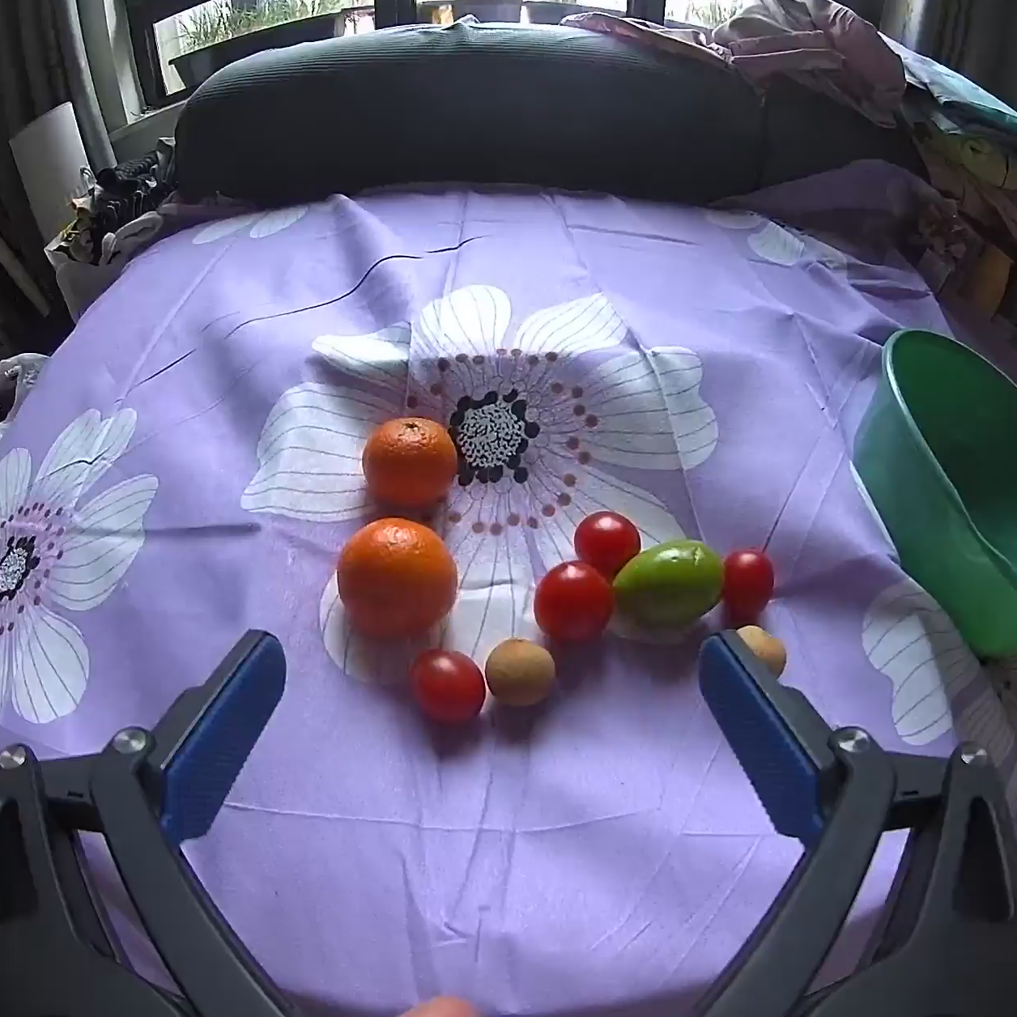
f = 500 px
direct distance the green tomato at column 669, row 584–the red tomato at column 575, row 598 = 3.7 cm
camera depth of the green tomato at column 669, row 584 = 17.9 cm
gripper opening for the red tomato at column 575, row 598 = 3.0 cm
